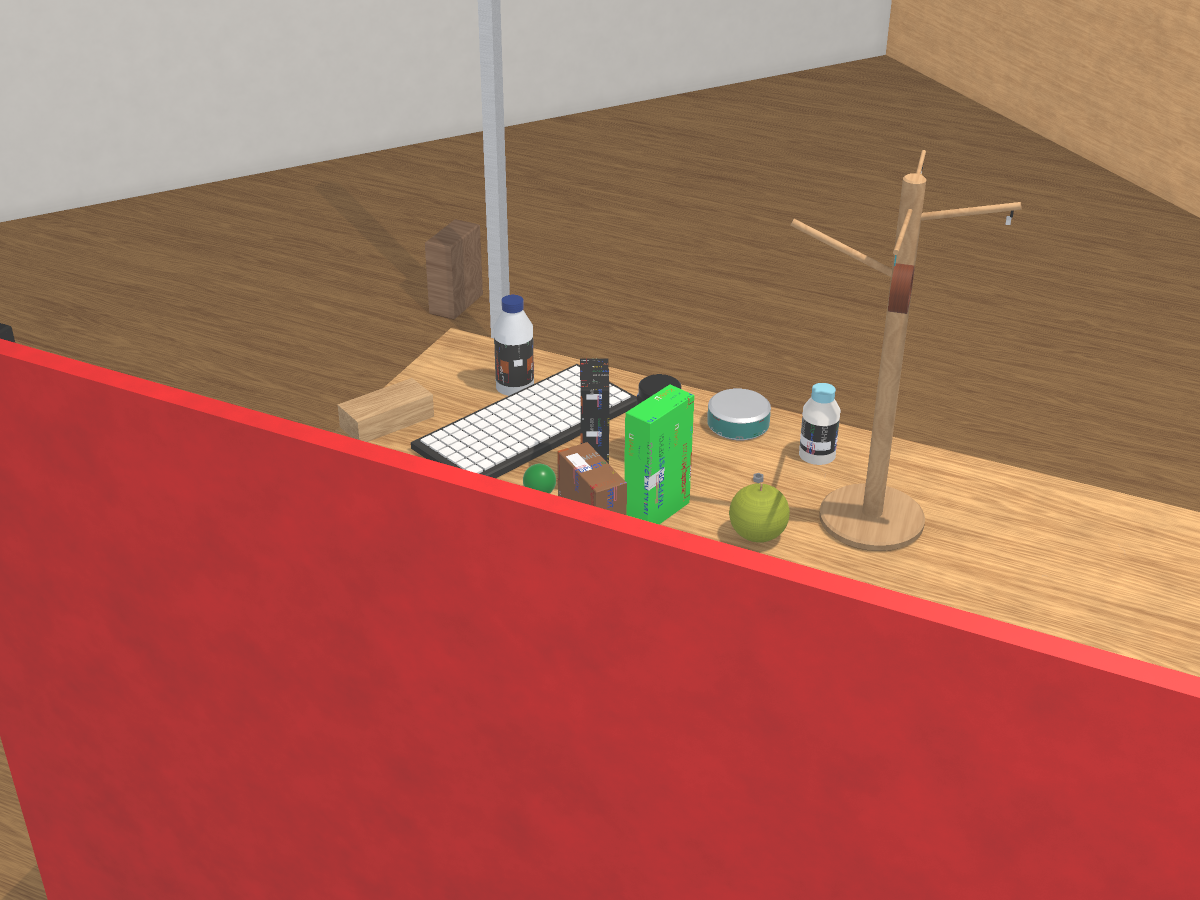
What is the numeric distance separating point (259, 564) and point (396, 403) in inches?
31.49

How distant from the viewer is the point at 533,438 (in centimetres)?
206.6

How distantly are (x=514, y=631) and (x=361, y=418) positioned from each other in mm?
903

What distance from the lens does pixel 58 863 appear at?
5.713 feet

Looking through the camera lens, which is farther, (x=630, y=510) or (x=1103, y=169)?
(x=1103, y=169)

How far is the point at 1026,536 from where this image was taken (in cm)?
191.5

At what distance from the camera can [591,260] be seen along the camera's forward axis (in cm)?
428.6

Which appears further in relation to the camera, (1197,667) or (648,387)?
(648,387)

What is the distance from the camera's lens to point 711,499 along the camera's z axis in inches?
77.84

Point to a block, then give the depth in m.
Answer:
(386, 410), 2.082 m

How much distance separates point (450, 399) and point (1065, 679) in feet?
4.235

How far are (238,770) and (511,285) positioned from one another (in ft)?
9.120

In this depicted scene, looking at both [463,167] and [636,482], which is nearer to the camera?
[636,482]

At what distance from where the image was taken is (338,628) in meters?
1.311

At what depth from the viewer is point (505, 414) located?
2.111 meters

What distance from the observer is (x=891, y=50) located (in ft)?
18.478

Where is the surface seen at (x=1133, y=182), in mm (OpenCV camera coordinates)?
(1630, -817, 4731)

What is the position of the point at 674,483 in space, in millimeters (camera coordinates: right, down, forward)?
(92, 42, 1922)
